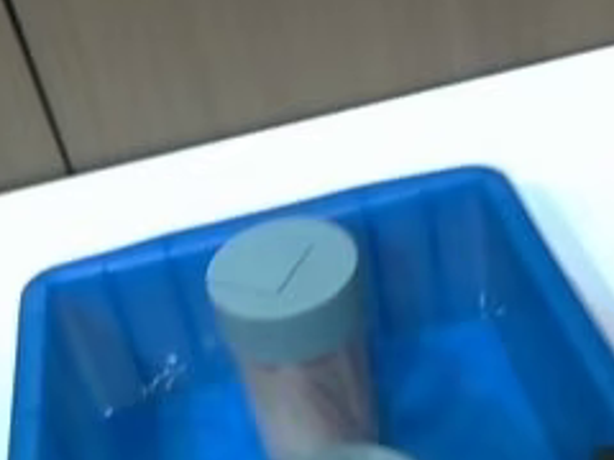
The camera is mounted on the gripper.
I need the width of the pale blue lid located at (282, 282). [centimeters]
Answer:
about 4.5 cm
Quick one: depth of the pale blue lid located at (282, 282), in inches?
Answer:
about 12.2 in
